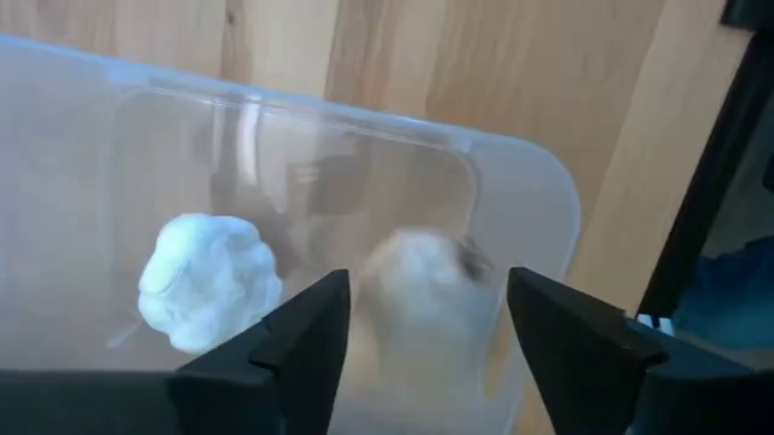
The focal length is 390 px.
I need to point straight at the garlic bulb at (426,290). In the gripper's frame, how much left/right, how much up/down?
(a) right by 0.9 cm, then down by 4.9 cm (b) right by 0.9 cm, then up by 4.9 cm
(a)

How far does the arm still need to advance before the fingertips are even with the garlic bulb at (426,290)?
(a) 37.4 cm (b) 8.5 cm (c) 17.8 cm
(b)

